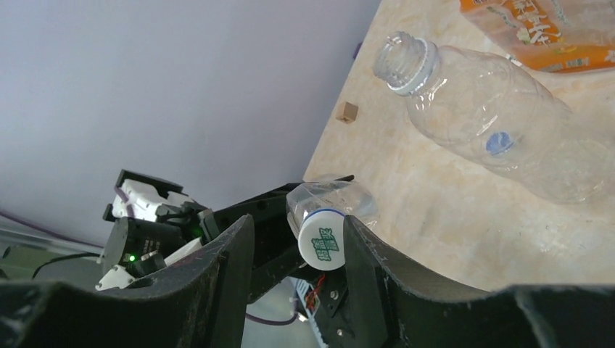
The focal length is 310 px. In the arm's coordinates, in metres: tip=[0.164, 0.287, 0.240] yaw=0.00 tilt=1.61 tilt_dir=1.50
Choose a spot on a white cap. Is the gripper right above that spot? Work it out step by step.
White cap: pixel (321, 232)
Spot straight below the gripper: (332, 231)
Offset right in the picture ≈ -0.006 m
Offset up in the picture ≈ 0.002 m
Picture right, in the arm's axes = (cos(yaw), sin(yaw)) = (cos(0.00), sin(0.00)) = (1.000, 0.000)
Picture up, in the arm's axes = (-sin(yaw), cos(yaw)) = (0.000, 1.000)
Move = offset right × picture right + offset up × picture up = -0.006 × (1.000, 0.000) + 0.002 × (0.000, 1.000) = (-0.006, 0.002) m
New position = tip + move = (0.164, 0.287) + (-0.006, 0.002) = (0.158, 0.289) m
Length of the move = √((-0.006)² + 0.002²) = 0.006 m
Lined up (within 0.02 m)? 0.006 < 0.02, so yes
